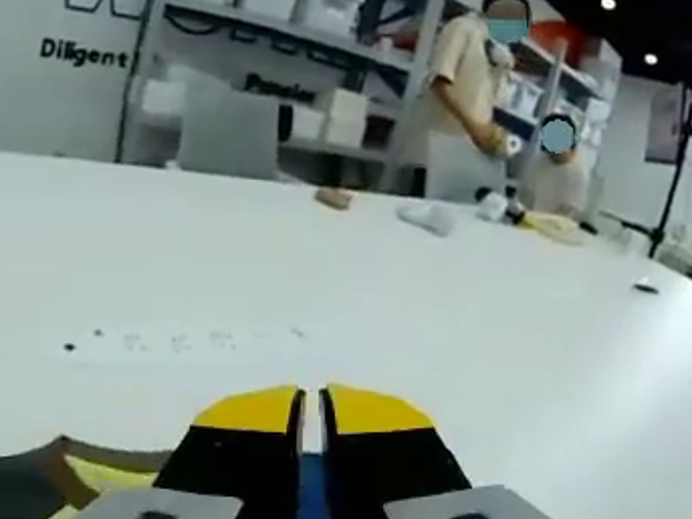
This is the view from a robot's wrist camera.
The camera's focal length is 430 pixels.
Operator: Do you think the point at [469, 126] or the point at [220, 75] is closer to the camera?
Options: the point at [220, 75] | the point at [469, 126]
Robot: the point at [469, 126]
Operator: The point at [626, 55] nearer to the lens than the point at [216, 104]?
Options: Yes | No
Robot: No
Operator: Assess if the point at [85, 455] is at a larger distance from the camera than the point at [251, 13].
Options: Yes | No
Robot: No
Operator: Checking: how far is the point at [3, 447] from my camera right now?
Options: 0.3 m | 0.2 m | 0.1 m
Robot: 0.2 m
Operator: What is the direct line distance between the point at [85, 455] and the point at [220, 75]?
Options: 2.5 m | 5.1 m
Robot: 2.5 m
